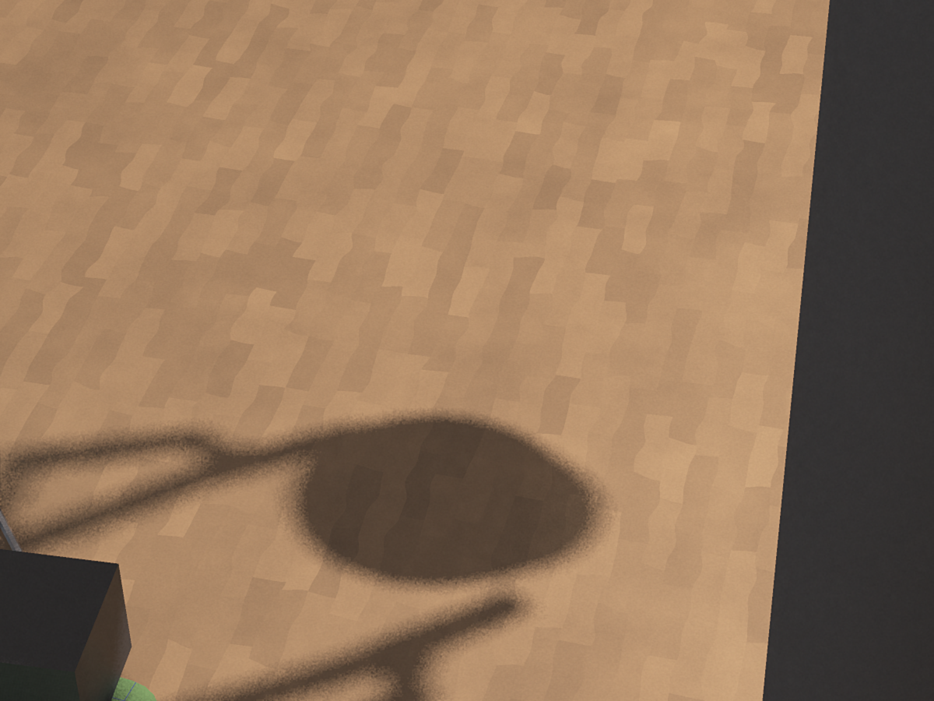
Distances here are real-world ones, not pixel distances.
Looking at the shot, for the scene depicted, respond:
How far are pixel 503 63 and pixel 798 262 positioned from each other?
0.20m

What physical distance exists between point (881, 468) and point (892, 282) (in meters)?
0.04

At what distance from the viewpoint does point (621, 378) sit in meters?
0.84

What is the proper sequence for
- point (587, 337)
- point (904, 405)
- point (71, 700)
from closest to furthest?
point (904, 405) < point (71, 700) < point (587, 337)

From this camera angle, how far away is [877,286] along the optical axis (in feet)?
0.85

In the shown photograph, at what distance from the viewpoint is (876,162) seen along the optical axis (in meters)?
0.25

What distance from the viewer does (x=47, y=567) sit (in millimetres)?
701

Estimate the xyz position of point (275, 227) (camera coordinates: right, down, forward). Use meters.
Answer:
(-0.083, -0.054, 0.914)

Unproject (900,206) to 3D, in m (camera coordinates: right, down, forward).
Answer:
(0.051, -0.017, 0.248)

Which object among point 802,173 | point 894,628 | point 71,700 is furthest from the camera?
point 802,173

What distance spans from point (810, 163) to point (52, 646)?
1.430 feet

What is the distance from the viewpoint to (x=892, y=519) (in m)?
0.29

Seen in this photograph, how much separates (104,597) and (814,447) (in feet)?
1.43

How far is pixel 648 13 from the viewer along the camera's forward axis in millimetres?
1046

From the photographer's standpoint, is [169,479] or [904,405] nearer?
[904,405]

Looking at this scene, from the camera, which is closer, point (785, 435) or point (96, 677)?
point (96, 677)

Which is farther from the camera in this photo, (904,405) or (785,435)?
(785,435)

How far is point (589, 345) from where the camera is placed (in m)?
0.85

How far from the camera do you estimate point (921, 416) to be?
0.890 feet

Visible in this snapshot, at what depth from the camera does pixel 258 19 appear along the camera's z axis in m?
1.04

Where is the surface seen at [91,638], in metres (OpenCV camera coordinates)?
(-0.121, 0.093, 0.681)

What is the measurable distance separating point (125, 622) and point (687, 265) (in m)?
0.30
